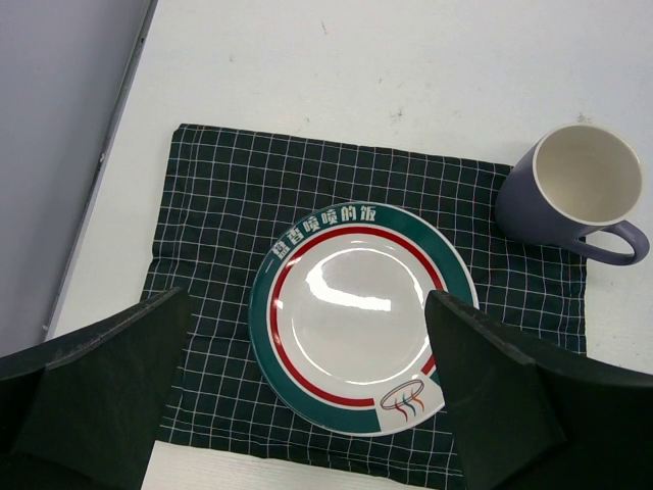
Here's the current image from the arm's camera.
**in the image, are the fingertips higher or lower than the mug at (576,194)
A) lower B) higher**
A

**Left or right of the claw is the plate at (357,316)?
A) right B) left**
A

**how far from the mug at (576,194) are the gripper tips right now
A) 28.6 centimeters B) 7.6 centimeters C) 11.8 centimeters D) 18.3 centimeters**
A

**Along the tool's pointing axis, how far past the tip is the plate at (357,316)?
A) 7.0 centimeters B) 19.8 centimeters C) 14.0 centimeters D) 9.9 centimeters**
D

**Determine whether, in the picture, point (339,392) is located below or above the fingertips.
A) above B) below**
B

